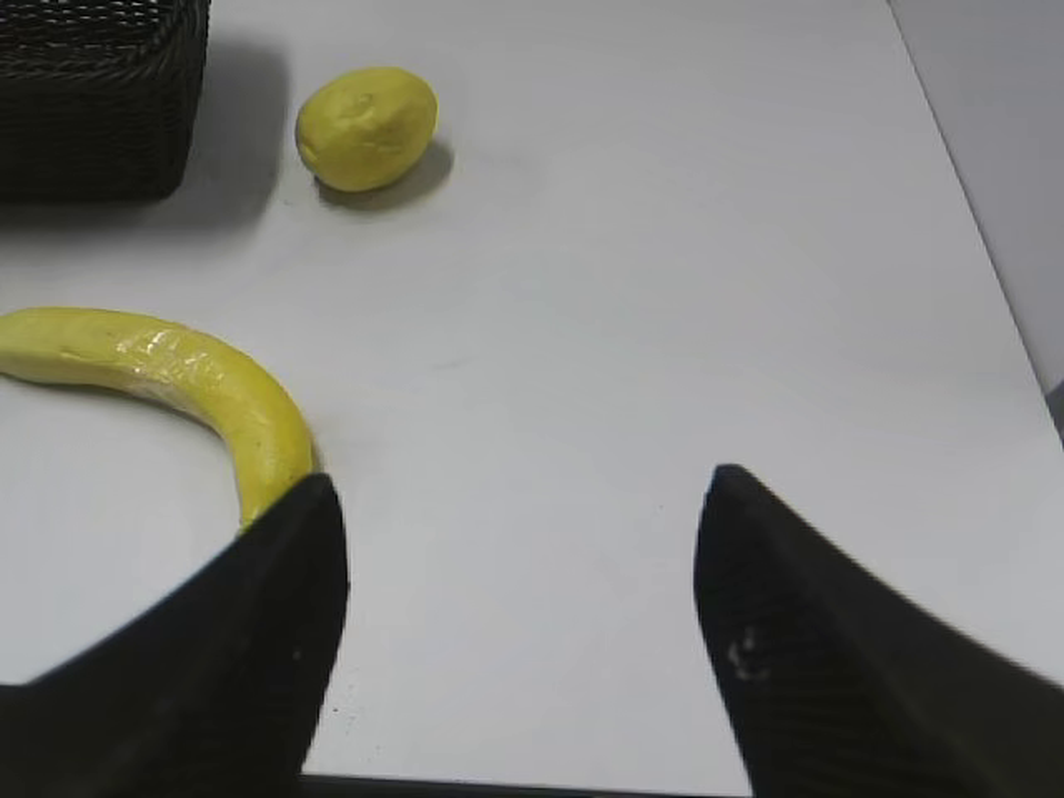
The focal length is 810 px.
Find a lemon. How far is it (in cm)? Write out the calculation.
Position in the image: (368, 127)
Edge pixels: (296, 130), (436, 130)
Apparent size = 436 - 296 = 140 px
True size ≈ 8.2 cm
Depth = focal length * true size / apparent size = 810 * 8.2 / 140 = 47.4 cm
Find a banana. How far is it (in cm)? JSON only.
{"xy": [175, 391], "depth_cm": 37.5}
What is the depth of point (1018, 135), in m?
0.492
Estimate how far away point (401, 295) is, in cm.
46.0
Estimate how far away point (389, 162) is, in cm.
48.5
